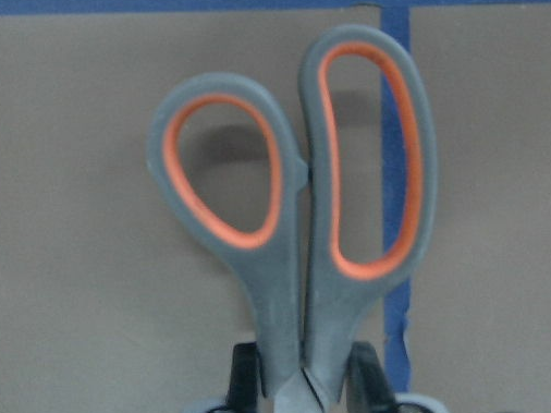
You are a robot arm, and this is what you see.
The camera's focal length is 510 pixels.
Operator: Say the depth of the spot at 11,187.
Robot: around 15.6 cm
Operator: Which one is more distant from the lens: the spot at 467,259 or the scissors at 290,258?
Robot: the spot at 467,259
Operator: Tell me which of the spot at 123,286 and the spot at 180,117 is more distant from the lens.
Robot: the spot at 123,286
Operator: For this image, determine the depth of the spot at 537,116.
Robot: around 17.5 cm
